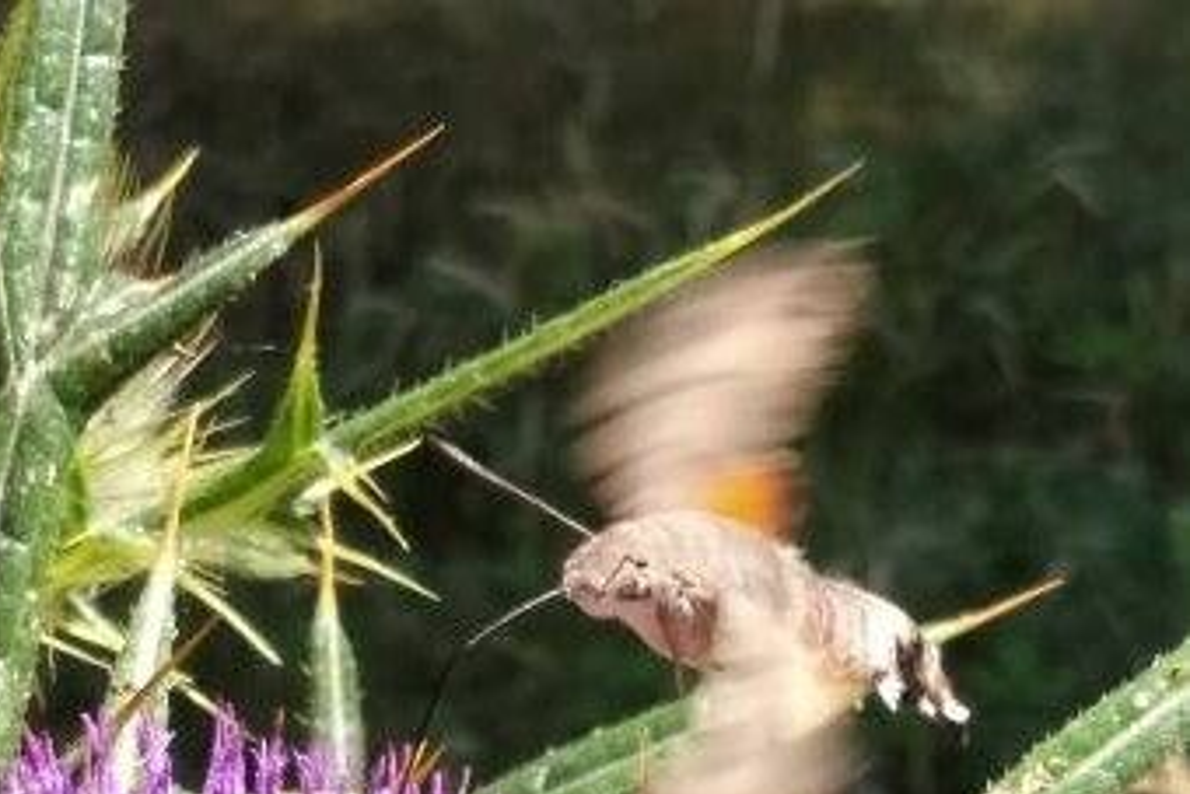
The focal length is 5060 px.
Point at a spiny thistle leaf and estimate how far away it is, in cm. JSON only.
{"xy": [474, 376], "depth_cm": 39.5}
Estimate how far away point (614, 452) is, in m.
0.451
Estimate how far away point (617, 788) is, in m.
0.412
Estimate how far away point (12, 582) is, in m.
0.394
